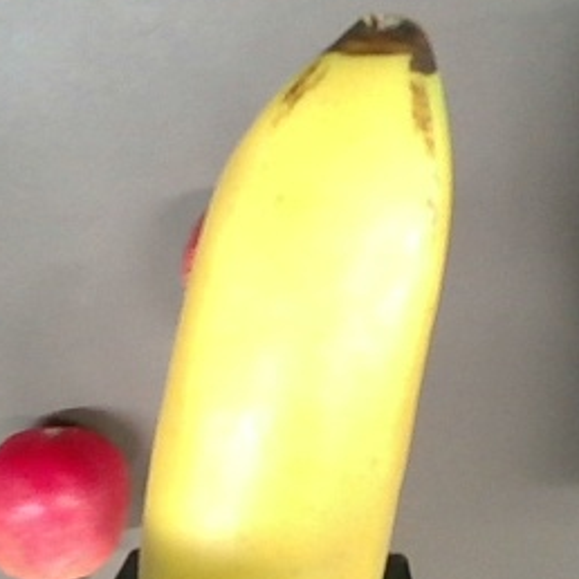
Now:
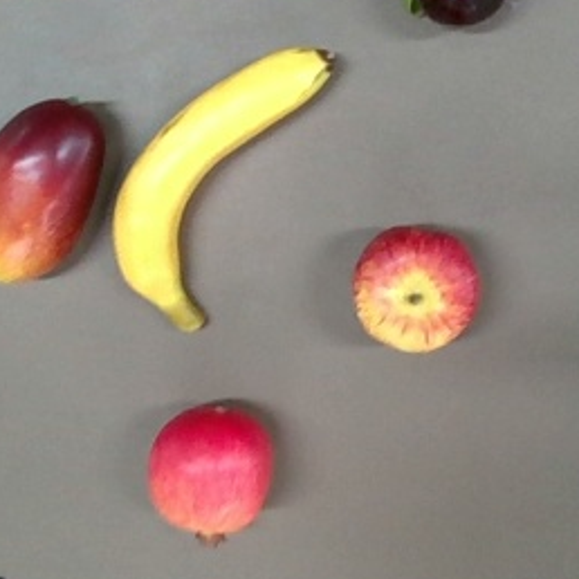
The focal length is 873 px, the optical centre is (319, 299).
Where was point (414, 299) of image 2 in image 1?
hidden
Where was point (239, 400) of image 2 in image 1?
[80, 410]
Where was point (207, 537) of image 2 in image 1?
out of view
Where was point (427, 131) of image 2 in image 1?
[268, 54]
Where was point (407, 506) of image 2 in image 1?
hidden
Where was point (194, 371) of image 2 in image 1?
[23, 380]
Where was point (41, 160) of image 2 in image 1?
out of view
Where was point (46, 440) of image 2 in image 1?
out of view
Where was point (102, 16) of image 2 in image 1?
out of view
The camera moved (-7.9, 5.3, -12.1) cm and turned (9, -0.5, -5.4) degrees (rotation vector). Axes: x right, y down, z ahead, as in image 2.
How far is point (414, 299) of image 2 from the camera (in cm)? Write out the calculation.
Same point in image 1: hidden, so can't triangulate
Estimated depth ≈ 49.1 cm
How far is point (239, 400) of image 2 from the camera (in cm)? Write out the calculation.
Same point in image 1: (80, 410)
Lens distortion: small
With the camera's turn undone = (80, 410) rotated by (-9, 0.5, 5.4) degrees = (65, 529)
Parallax in x = 65 - 239 = -174 px
Pixels from centre = 65 - 319 = -254 px
Depth = (focal length · move right - pixels from centre · move ahead) / parallax = (873 · (-7.9) - (-254) · (-12.1)) / (-174) = (-6896.7 - 3073.4) / (-174) = -9970.1 / (-174) = 57.3 cm
